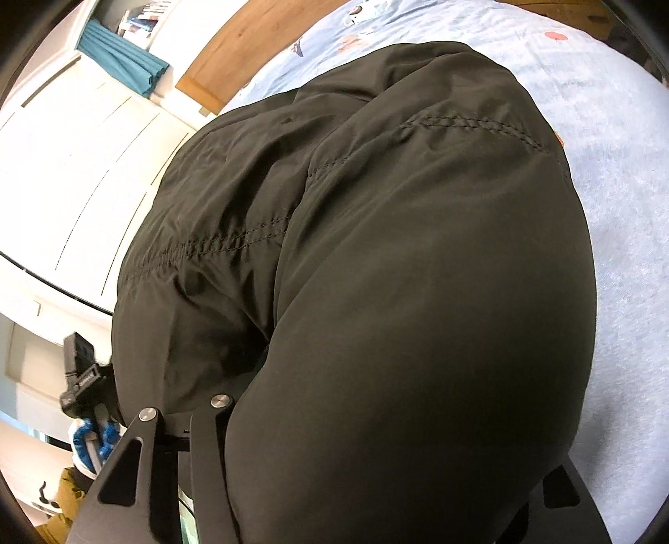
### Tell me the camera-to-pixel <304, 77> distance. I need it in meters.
0.536

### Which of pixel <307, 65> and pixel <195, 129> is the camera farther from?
pixel <195, 129>

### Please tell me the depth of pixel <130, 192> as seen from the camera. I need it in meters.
0.985

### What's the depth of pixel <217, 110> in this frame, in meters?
1.216

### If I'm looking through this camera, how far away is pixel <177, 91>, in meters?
1.079

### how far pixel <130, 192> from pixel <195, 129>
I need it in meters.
0.730

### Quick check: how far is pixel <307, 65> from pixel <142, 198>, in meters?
1.103

